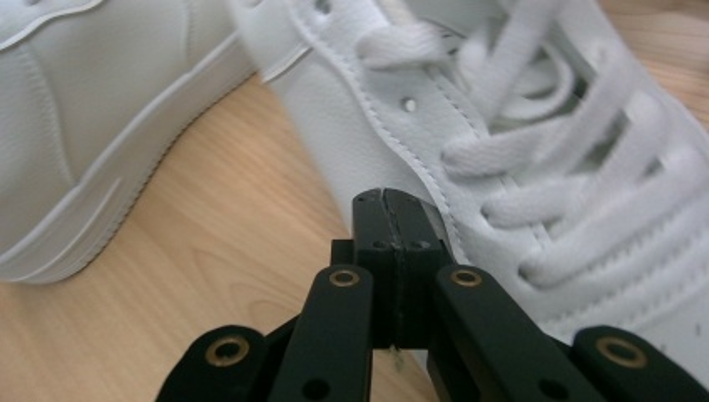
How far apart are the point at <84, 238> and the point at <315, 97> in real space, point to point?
About 16.4 centimetres
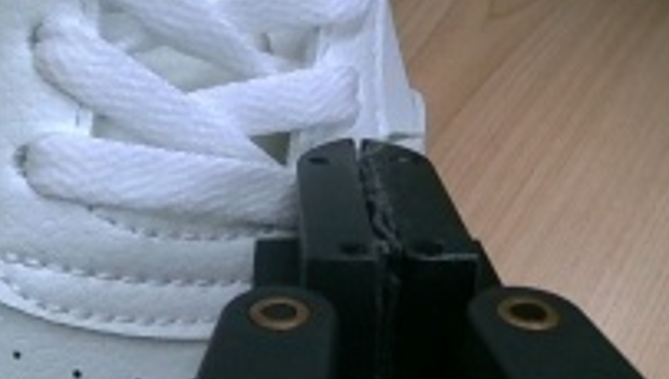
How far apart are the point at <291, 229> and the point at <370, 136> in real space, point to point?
About 2.4 centimetres
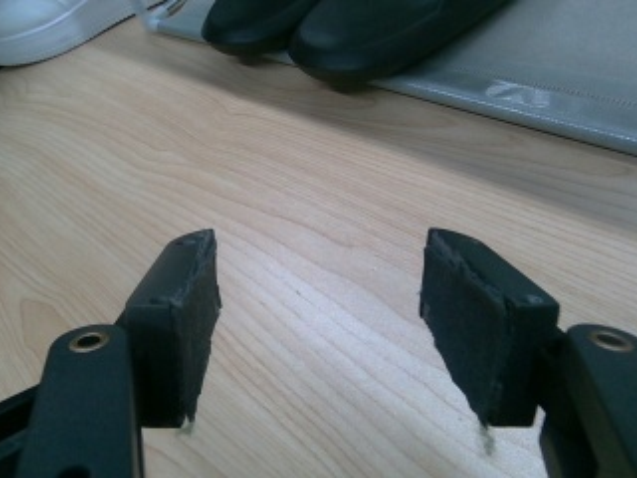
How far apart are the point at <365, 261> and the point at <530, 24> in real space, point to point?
About 18.8 centimetres
